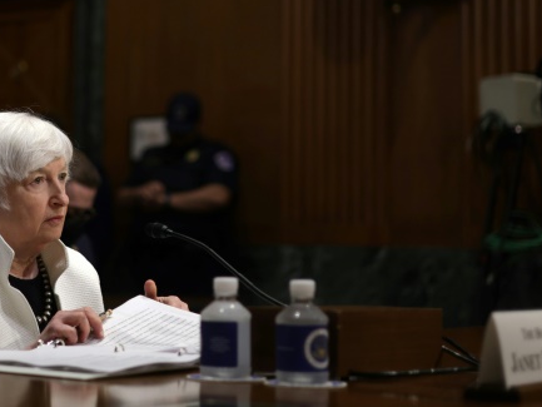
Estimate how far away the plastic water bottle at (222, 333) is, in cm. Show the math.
Edge pixels: (226, 276), (225, 378)
True span across the view: about 15.5 cm
Span in pixels = sqrt((226 - 225)^2 + (378 - 276)^2) = 102 px
Focal length: about 1330 px
Distance from the camera = focal length * true span / span in pixels = 1330 * 15.5 / 102 = 202.1 cm
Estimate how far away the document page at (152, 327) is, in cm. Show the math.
Edge pixels: (91, 343), (200, 346)
True span across the view: about 20.8 cm
Span in pixels = sqrt((200 - 91)^2 + (346 - 343)^2) = 109 px
Distance from the camera = focal length * true span / span in pixels = 1330 * 20.8 / 109 = 253.8 cm
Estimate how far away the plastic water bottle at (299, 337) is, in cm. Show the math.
Edge pixels: (302, 279), (302, 382)
True span across the view: about 15.3 cm
Span in pixels = 382 - 279 = 103 px
Distance from the camera = focal length * true span / span in pixels = 1330 * 15.3 / 103 = 197.6 cm
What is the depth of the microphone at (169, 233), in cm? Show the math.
Edge pixels: (145, 227), (287, 306)
True span across the view: about 31.6 cm
Span in pixels = sqrt((287 - 145)^2 + (306 - 227)^2) = 162 px
Distance from the camera = focal length * true span / span in pixels = 1330 * 31.6 / 162 = 259.4 cm
